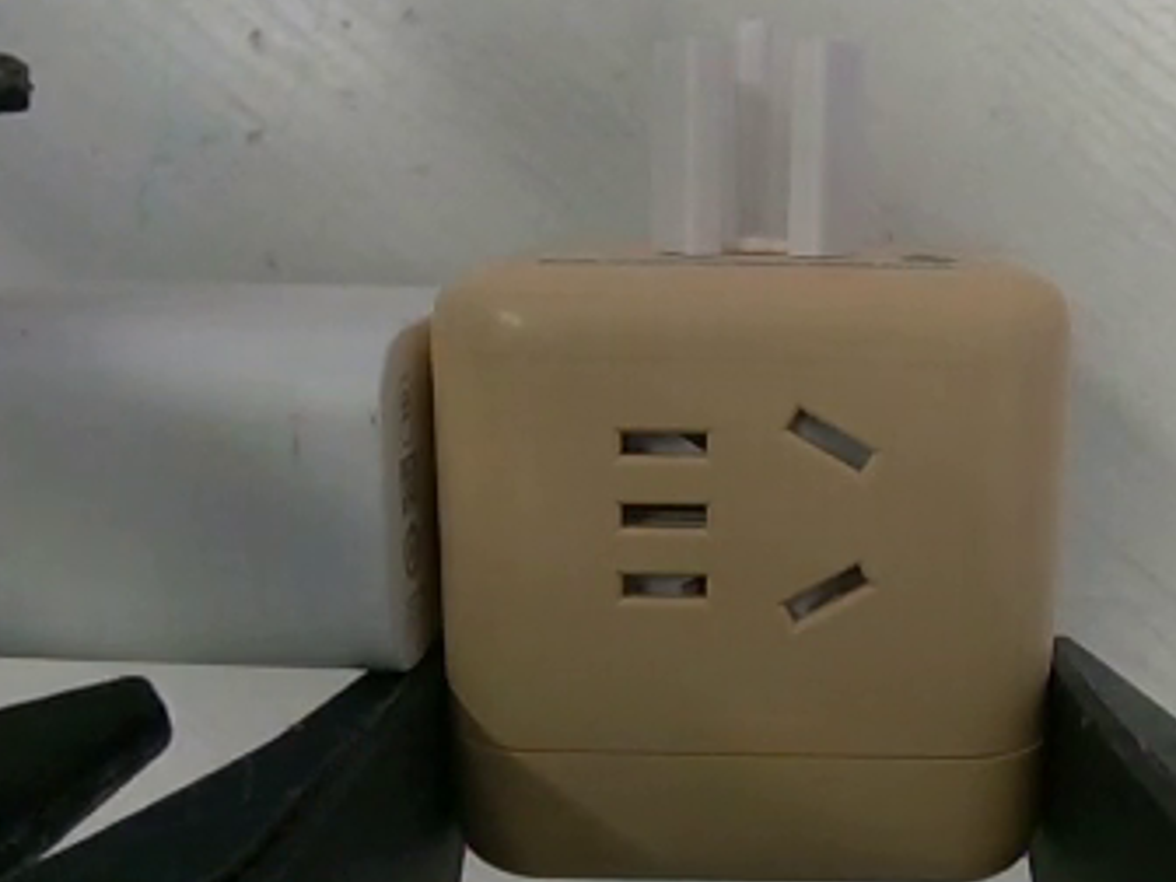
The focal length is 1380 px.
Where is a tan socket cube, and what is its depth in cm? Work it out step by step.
Location: (757, 558)
Opposite edges: (742, 881), (752, 258)
Size in pixels = √((752 - 742)² + (881 - 258)²) = 623 px
Real size ≈ 5.7 cm
Depth = focal length · real size / size in pixels = 1380 · 5.7 / 623 = 12.6 cm
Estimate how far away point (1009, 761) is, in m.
0.13
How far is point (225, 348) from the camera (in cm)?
11.7
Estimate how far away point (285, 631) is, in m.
0.12
